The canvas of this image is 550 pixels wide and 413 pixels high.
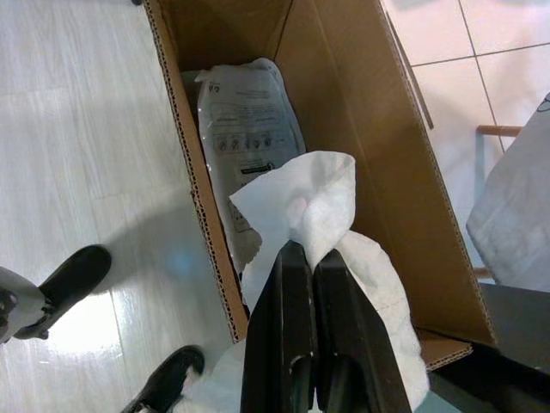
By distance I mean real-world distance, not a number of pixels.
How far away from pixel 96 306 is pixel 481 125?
0.874m

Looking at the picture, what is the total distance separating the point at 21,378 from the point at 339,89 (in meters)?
0.654

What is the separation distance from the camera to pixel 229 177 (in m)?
0.503

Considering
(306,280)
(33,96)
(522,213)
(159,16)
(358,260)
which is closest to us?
(306,280)

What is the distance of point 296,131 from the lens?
1.734 ft

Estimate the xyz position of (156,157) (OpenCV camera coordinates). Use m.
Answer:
(-0.214, -0.081, 0.638)

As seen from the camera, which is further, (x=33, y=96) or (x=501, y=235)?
(x=33, y=96)

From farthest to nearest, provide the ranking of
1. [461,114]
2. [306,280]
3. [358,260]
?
[461,114]
[358,260]
[306,280]

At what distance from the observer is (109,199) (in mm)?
620

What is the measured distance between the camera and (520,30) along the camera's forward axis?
0.827 meters

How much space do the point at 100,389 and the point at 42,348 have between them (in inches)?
4.61

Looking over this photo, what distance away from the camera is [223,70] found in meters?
0.501

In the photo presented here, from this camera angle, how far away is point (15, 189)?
60.2 centimetres

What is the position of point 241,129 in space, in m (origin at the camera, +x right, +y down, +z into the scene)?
(-0.049, -0.107, 0.516)

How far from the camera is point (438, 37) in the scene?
804mm

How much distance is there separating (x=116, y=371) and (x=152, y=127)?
1.401 feet

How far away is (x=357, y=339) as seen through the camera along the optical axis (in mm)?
68

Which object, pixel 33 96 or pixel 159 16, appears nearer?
pixel 159 16

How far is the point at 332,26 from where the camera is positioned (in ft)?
1.171

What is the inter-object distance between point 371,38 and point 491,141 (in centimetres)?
63.6

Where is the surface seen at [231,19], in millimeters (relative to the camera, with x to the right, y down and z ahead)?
(-51, -219, 417)

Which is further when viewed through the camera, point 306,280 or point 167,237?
point 167,237

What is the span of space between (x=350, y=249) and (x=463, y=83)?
0.846 metres
